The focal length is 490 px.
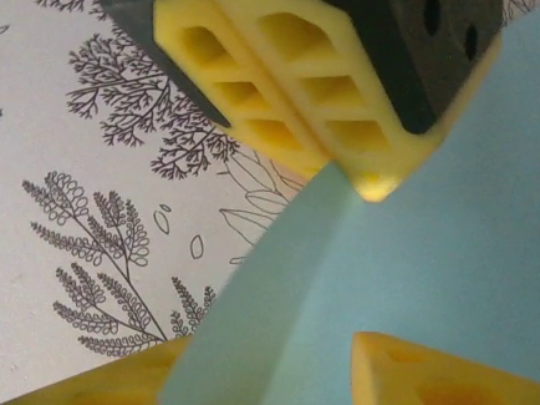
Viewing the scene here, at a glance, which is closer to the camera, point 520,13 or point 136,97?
point 136,97

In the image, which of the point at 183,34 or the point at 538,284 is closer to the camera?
the point at 183,34

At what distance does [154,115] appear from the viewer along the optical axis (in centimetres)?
12.3

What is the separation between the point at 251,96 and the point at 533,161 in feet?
0.299

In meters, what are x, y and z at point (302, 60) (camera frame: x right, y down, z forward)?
(0.005, -0.021, 0.072)

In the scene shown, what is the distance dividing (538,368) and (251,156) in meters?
0.087

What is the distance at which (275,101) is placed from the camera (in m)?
0.085

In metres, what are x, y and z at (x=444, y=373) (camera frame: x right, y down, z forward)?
(0.026, 0.026, 0.074)

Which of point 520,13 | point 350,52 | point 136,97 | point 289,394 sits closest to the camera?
point 350,52

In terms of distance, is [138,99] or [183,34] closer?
[183,34]

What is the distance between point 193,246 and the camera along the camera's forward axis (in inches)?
4.60

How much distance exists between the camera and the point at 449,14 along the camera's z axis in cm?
6.8

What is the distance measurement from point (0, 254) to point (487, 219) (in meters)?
0.118

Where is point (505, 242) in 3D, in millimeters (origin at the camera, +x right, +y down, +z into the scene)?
(61, 10, 126)

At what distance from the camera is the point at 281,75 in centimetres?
7.7

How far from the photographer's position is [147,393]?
0.236ft

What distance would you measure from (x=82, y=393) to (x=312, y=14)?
0.062m

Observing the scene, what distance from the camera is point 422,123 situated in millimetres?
73

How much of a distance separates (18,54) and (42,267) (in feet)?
0.180

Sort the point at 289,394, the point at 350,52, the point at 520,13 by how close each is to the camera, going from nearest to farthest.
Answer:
the point at 350,52
the point at 289,394
the point at 520,13

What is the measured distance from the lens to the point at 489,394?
69 mm

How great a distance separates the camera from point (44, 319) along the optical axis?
0.108 meters

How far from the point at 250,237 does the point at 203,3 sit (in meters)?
0.063
